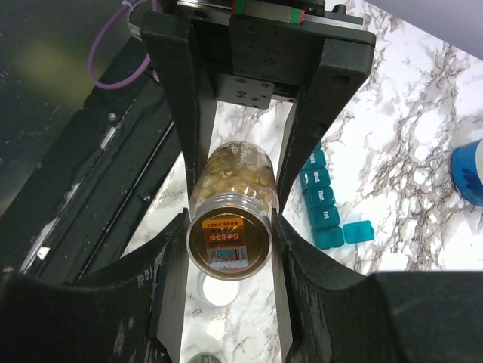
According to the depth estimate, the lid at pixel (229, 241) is 0.136 metres from the camera.
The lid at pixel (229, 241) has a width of 0.038 metres.
